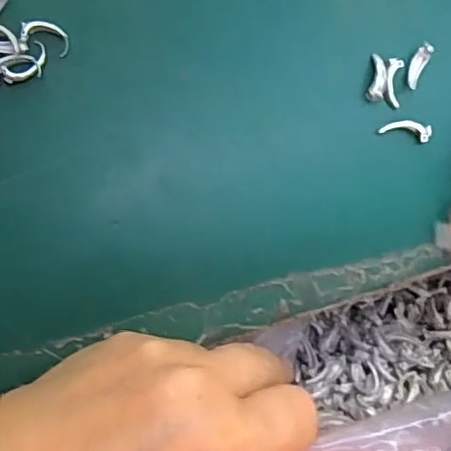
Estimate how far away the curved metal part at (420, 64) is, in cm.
23.4
